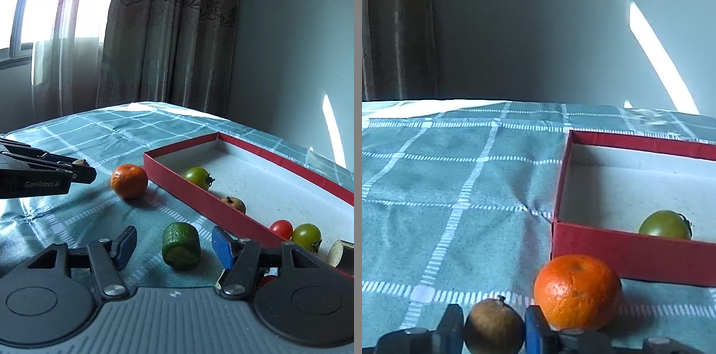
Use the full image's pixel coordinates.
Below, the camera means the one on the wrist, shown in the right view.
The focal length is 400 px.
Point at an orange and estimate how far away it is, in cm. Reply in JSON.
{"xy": [577, 291], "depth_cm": 18.3}
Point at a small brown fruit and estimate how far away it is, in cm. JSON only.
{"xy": [494, 330], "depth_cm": 13.7}
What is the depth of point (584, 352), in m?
0.091
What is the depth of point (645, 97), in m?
1.079
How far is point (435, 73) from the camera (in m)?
1.280
